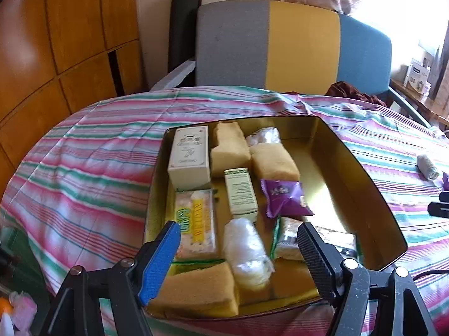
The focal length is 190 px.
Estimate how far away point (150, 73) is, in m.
1.19
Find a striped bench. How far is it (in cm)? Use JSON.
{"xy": [231, 45], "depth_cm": 82.5}
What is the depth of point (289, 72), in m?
0.86
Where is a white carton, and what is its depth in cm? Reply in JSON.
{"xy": [189, 155], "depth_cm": 24.9}
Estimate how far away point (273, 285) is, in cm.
17.8
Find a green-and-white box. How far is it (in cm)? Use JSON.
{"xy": [240, 193], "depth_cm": 22.6}
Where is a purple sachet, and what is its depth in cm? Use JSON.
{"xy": [283, 197], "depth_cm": 22.1}
